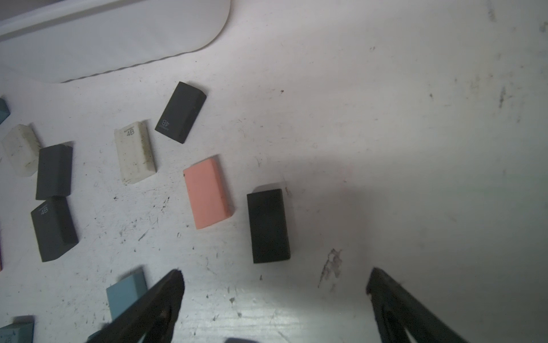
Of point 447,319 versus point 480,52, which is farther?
point 480,52

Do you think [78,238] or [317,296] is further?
[78,238]

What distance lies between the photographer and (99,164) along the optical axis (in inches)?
6.97

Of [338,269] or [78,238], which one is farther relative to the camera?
[78,238]

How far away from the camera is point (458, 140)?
0.425 feet

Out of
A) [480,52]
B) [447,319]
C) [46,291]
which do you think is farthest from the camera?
[46,291]

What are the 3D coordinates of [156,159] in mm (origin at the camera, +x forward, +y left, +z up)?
(167, 103, 8)

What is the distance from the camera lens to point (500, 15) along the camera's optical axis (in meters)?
0.139

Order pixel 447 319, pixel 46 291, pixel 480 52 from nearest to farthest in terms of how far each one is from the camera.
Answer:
pixel 447 319
pixel 480 52
pixel 46 291

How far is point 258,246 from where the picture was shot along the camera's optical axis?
0.429 ft

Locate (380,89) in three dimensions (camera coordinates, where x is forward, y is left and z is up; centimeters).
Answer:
(14.4, -8.0, 5.6)

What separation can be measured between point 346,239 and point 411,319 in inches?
2.51

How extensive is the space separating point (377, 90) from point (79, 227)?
0.888ft

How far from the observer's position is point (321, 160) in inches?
5.62

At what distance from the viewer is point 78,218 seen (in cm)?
17.0

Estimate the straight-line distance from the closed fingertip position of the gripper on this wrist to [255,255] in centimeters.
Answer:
3.7

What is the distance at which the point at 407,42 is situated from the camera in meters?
0.147

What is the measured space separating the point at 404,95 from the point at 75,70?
285 millimetres

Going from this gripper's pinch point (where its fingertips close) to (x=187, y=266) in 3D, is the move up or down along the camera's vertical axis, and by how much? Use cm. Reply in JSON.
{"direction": "down", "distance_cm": 1.8}

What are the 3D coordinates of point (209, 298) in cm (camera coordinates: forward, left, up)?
(14.0, 4.7, -8.7)

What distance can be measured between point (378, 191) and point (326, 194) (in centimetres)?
3.5

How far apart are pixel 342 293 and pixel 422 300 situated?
4.7 cm

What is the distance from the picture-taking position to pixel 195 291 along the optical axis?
142 millimetres

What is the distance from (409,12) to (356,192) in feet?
0.457

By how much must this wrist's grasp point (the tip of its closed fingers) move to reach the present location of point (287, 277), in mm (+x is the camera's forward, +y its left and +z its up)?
(38, -8, -19)

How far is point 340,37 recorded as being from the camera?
0.514ft

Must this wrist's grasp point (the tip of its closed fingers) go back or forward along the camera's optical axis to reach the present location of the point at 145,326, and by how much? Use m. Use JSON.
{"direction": "back", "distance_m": 0.026}
